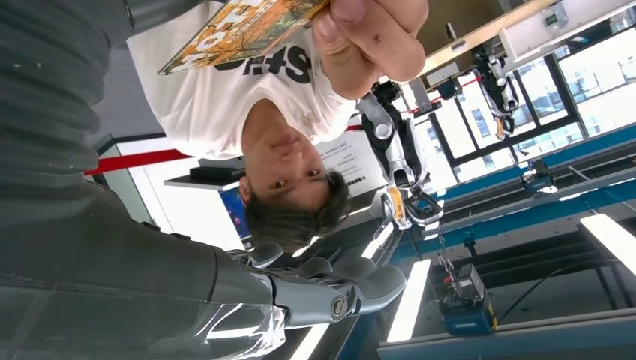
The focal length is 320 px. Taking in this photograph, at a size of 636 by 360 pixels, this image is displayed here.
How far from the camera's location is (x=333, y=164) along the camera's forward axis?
7365 mm

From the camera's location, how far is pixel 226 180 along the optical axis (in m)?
1.260

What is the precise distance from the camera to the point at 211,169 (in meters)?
1.326
